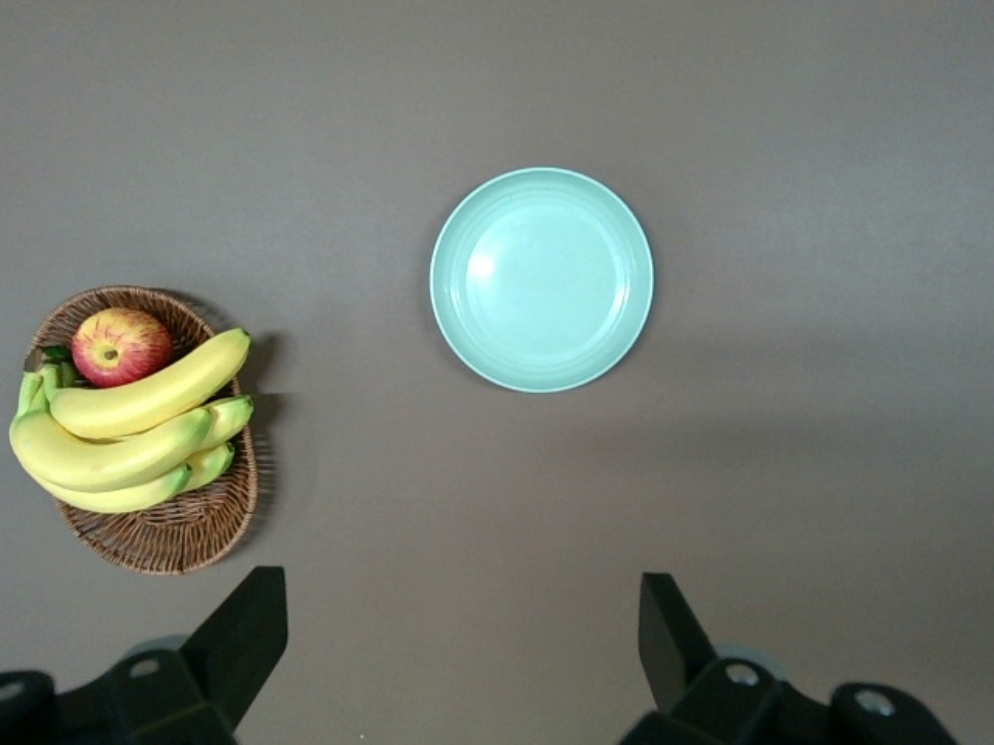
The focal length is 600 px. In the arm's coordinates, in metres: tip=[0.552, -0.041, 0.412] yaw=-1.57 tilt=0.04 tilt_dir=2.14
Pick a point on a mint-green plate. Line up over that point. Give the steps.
Mint-green plate: pixel (544, 259)
Where the gripper would land: (504, 397)
Offset right in the picture ≈ 0.038 m
Offset up in the picture ≈ 0.128 m
Picture right, in the arm's axes = (cos(yaw), sin(yaw)) = (cos(-1.57), sin(-1.57)) = (0.001, -1.000)
Picture up, in the arm's axes = (-sin(yaw), cos(yaw)) = (1.000, 0.001)
Move = offset right × picture right + offset up × picture up = 0.038 × (0.001, -1.000) + 0.128 × (1.000, 0.001) = (0.128, -0.038) m
New position = tip + move = (0.552, -0.041) + (0.128, -0.038) = (0.680, -0.079) m
Distance to move = √(0.128² + (-0.038)²) = 0.134 m
Lined up to begin with (within 0.02 m)? 0.134 ≥ 0.02, so no
